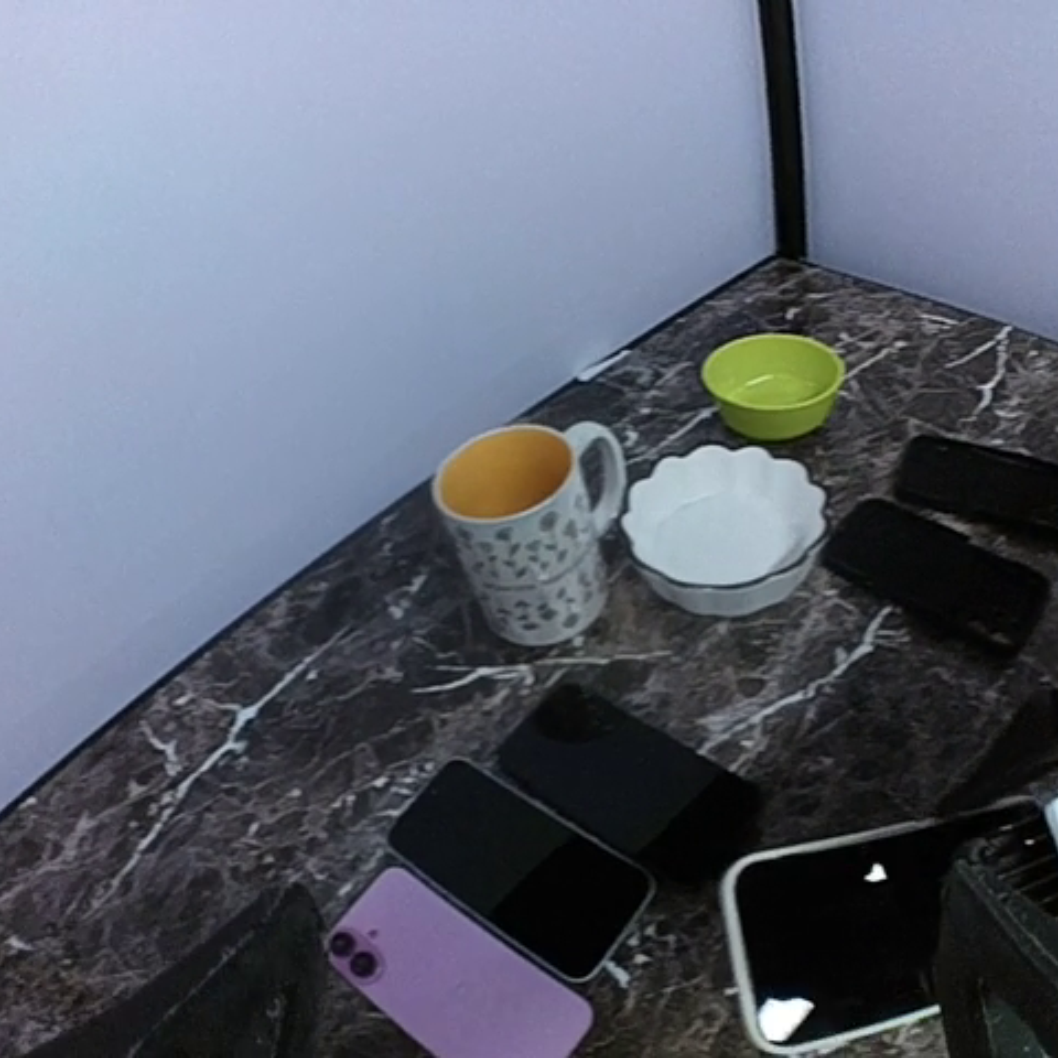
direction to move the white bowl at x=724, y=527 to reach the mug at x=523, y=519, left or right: left
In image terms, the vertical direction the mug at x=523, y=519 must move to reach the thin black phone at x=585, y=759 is down.
